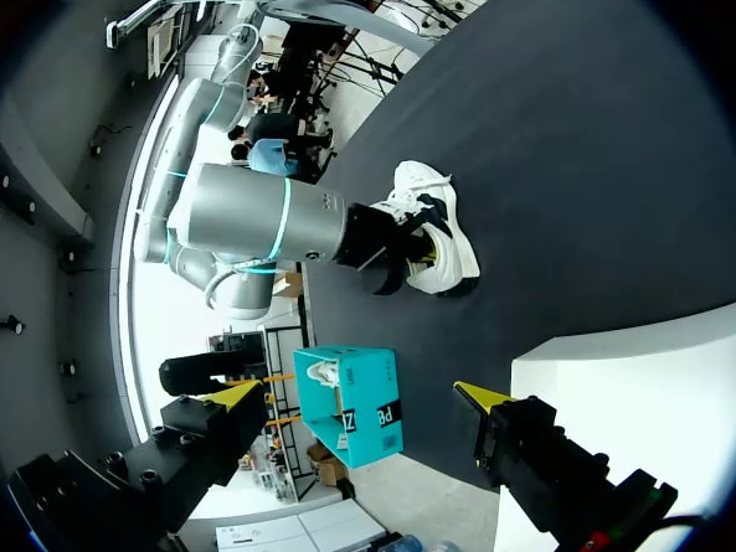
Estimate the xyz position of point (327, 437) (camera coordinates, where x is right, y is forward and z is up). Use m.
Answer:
(-0.124, 0.698, -0.500)

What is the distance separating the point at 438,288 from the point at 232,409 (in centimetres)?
37.7

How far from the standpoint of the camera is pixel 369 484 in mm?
2214

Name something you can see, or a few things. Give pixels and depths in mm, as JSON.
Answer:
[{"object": "shoe", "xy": [433, 227], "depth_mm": 409}]

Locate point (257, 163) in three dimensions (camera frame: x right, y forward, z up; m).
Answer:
(-1.120, 2.348, 1.174)

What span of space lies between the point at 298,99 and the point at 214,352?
3.28 meters

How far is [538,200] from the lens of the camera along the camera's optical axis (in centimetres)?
31.7

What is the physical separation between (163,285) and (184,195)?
3.43 meters

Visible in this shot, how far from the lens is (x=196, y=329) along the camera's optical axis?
2772 millimetres

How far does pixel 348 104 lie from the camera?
2.49 meters

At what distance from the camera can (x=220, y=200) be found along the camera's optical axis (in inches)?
8.70

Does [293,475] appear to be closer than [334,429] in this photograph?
No

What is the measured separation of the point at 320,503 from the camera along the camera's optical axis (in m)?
2.39

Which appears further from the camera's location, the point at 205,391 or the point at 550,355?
the point at 205,391

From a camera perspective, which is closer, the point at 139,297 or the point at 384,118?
the point at 384,118

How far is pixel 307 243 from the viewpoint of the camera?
28.2 centimetres

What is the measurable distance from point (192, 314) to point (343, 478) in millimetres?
2928

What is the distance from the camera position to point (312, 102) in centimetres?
315.4
